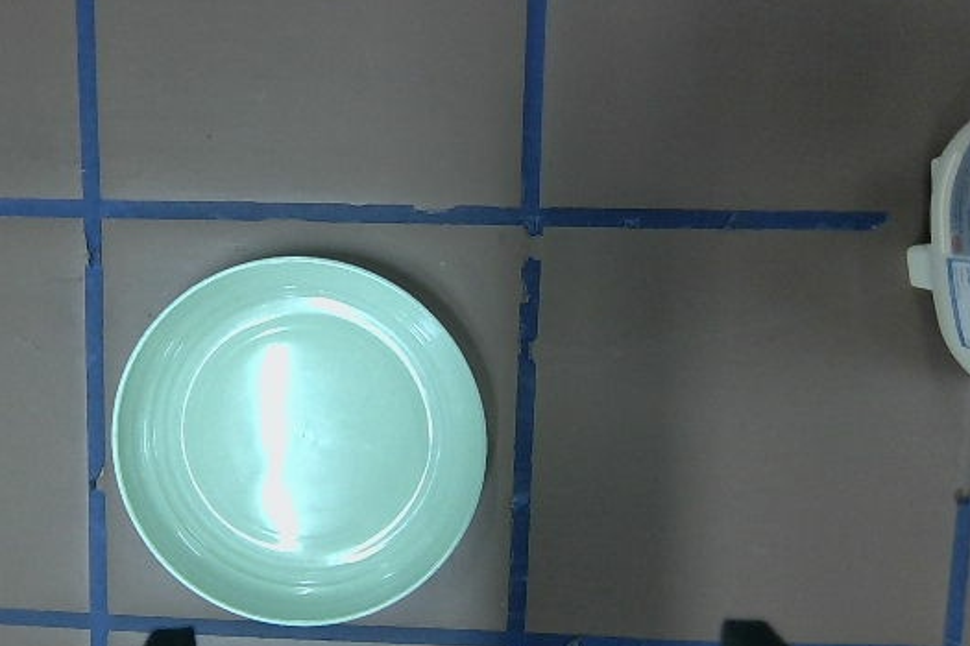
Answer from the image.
In camera coordinates, the green plate located at (300, 438) has a depth of 19.0 in.
From the image, the width of the green plate located at (300, 438) is estimated at 8.2 in.
